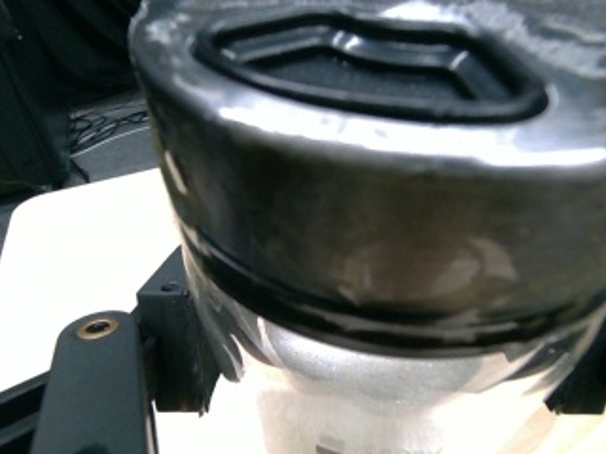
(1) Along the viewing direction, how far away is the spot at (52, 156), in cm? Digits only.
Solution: 144.4
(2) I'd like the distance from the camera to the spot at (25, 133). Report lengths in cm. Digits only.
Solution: 135.7
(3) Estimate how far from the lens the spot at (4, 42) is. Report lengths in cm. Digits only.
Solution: 122.3
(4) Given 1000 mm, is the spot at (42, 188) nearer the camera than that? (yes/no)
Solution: no
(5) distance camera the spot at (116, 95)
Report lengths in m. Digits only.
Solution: 2.075
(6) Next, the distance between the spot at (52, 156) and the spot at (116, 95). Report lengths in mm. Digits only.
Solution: 753
